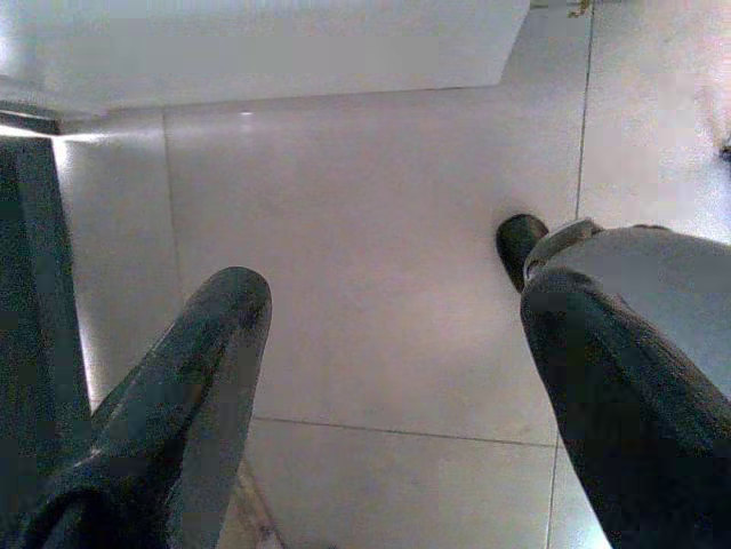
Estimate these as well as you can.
What's the straight distance from the point at (449, 467) over to the point at (608, 292), in m? A rough figure will do. -> 0.64 metres
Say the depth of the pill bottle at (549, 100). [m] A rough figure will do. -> I don't see any pill bottle in this image.
What's the straight distance from the point at (352, 223) over to the floor at (366, 229), in m? A rough figure will do. -> 0.02 metres
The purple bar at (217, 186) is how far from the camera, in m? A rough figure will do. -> I'd need a view that shows the purple bar, and this one doesn't.
